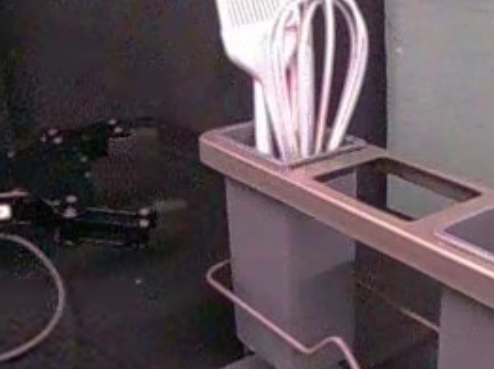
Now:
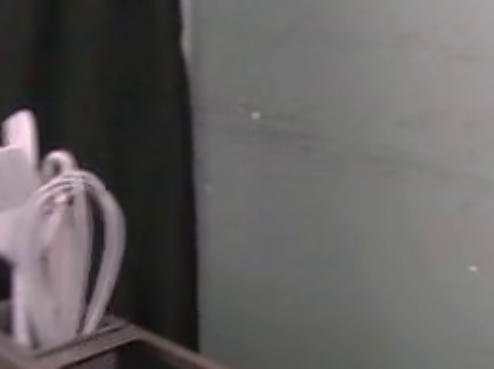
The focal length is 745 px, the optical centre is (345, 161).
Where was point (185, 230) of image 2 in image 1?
[375, 93]
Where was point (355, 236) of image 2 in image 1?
out of view
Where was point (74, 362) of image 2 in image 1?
[324, 174]
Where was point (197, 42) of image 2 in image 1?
out of view
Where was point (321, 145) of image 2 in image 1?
out of view
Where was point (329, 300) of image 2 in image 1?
out of view
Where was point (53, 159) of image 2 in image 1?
out of view
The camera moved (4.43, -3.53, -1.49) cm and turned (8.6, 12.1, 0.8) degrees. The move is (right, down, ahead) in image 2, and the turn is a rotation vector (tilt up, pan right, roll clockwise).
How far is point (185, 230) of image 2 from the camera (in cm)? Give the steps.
Match in image 1: (375, 93)
Lens distortion: small
With the camera's turn undone = (375, 93) rotated by (-8.6, -12.1, -0.8) degrees = (216, 206)
Shift in x = 216 - 185 = 31 px
Pixels from centre = 216 - 345 = -129 px
Depth = (focal length * move right - pixels from centre * move ahead) / shift = (745 * 4.43 - (-129) * (-1.49)) / 31 = (3300.35 - 192.21) / 31 = 3108.14 / 31 = 100.3 cm
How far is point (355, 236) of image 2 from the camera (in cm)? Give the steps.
Match in image 1: out of view, so can't triangulate
Estimated depth: about 90.7 cm
